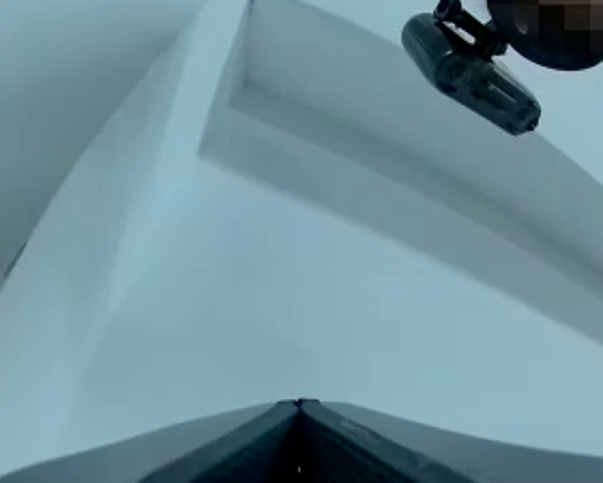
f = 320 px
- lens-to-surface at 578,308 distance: 44.3 cm
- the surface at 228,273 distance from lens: 32.1 cm
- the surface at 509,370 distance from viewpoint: 37.5 cm
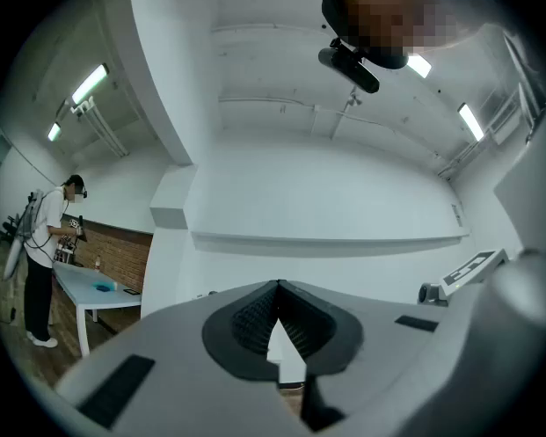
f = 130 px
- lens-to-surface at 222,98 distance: 123.6 cm
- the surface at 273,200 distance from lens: 121.0 cm
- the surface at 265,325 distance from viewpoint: 8.6 cm
